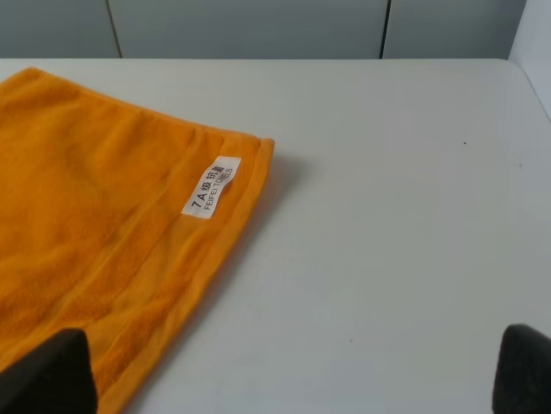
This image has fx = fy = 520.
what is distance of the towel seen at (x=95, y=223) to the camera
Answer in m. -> Maybe 0.451 m.
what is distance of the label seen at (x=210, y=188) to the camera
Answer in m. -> Maybe 0.474 m.
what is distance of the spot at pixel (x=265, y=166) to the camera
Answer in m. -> Maybe 0.482 m.
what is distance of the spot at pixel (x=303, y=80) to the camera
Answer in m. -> Maybe 0.641 m.
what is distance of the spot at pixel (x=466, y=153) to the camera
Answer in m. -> Maybe 0.544 m.
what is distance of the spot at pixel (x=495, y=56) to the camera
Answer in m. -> Maybe 0.770 m.
